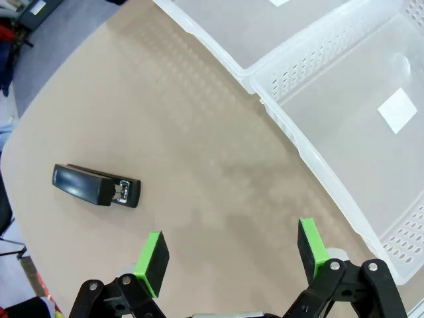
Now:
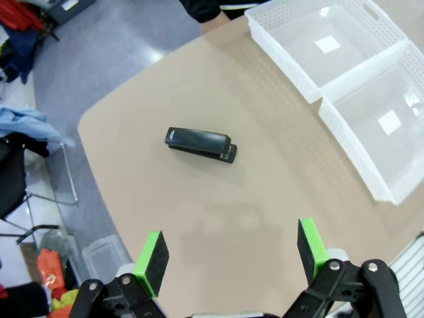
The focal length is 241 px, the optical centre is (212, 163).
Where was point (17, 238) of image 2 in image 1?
[16, 255]
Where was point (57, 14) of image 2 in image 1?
[27, 21]
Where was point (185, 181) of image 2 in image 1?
[87, 231]
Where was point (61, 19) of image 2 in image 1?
[33, 24]
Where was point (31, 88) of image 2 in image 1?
[13, 99]
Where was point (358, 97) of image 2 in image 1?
[339, 71]
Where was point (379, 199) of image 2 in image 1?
[374, 253]
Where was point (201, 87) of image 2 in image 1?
[97, 96]
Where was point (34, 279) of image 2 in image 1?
[38, 293]
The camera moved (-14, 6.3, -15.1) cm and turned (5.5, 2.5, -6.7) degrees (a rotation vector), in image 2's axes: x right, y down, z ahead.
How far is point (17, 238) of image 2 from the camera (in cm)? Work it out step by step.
Match in image 1: (16, 255)
Lens distortion: too large to triangulate
Depth by eye ≈ 127.5 cm
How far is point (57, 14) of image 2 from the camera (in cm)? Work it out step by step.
Match in image 1: (27, 21)
Lens distortion: too large to triangulate
Depth by eye ≈ 185.1 cm
